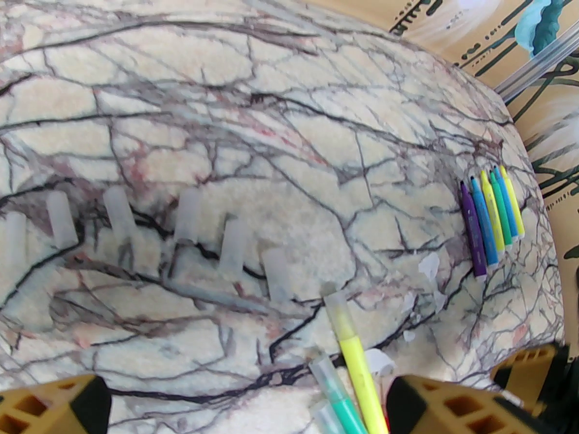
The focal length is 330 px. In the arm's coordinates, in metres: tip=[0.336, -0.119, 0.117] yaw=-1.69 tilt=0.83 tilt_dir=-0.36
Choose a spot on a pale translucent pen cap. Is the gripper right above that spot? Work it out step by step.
Pale translucent pen cap: pixel (322, 368)
Where the gripper would land: (189, 365)
Gap right in the image ≈ 0.090 m
Gap up in the image ≈ -0.005 m
Image right, in the arm's axes = (cos(yaw), sin(yaw)) = (cos(-1.69), sin(-1.69)) = (-0.119, -0.993)
Image up, in the arm's axes = (-sin(yaw), cos(yaw)) = (0.993, -0.119)
Move = gap right × image right + gap up × image up = 0.090 × (-0.119, -0.993) + (-0.005) × (0.993, -0.119) = (-0.016, -0.089) m
Goal = tip + move = (0.336, -0.119) + (-0.016, -0.089) = (0.320, -0.208) m
Length of the move = √((-0.016)² + (-0.089)²) = 0.090 m
Lined up (within 0.02 m)? 0.090 ≥ 0.02, so no
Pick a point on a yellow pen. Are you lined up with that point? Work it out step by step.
Yellow pen: pixel (339, 316)
Where the gripper would land: (189, 365)
Gap right in the image ≈ 0.104 m
Gap up in the image ≈ 0.031 m
Image right, in the arm's axes = (cos(yaw), sin(yaw)) = (cos(-1.69), sin(-1.69)) = (-0.119, -0.993)
Image up, in the arm's axes = (-sin(yaw), cos(yaw)) = (0.993, -0.119)
Move = gap right × image right + gap up × image up = 0.104 × (-0.119, -0.993) + 0.031 × (0.993, -0.119) = (0.018, -0.107) m
Goal = tip + move = (0.336, -0.119) + (0.018, -0.107) = (0.354, -0.226) m
Length of the move = √(0.018² + (-0.107)²) = 0.109 m
Lined up (within 0.02 m)? 0.109 ≥ 0.02, so no
